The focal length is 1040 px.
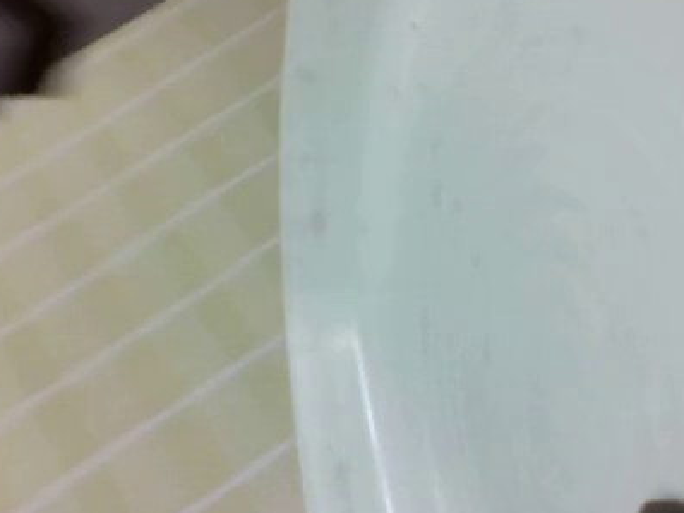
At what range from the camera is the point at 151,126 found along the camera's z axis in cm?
54.9

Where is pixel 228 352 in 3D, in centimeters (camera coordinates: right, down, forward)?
(-4.9, 4.2, 45.1)

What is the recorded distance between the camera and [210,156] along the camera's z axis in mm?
525

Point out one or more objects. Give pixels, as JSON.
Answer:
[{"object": "plate", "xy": [618, 211]}]

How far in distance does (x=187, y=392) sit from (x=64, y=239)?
12.0 centimetres

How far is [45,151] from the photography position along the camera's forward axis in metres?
0.556

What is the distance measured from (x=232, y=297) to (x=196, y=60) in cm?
16.3

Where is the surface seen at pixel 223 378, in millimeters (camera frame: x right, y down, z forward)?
(-51, 52, 443)

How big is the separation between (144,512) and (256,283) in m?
0.113

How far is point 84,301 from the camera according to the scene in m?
0.488

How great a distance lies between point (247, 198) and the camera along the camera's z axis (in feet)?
1.647

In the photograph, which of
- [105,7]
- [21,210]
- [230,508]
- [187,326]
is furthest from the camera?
[105,7]

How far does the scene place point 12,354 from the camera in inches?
18.85

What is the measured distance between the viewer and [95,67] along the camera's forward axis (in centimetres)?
58.7

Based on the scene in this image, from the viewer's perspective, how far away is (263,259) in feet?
1.565

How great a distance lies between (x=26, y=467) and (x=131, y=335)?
7.2 cm

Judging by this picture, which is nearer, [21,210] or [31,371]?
[31,371]

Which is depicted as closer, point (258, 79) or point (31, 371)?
point (31, 371)
